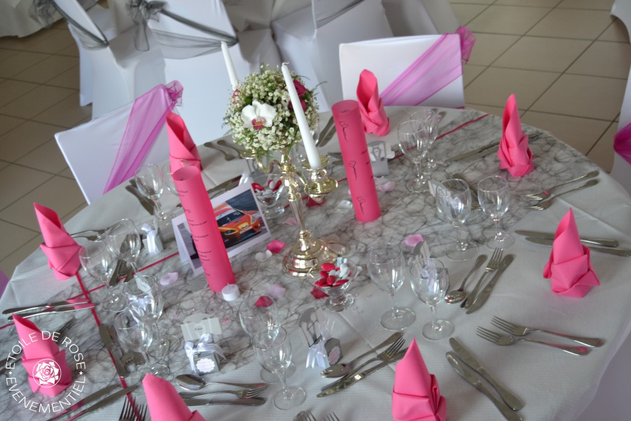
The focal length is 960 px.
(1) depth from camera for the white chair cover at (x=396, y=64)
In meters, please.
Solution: 2.687 meters.
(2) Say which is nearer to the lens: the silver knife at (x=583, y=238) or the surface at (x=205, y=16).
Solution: Going with the silver knife at (x=583, y=238).
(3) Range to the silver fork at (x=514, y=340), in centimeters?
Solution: That's 178.4 centimeters.
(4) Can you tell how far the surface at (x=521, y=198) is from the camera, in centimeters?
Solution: It's about 210.8 centimeters away.
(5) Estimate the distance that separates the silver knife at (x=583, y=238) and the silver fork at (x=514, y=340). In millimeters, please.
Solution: roughly 304 millimeters
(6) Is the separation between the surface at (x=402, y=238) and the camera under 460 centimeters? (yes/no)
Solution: yes
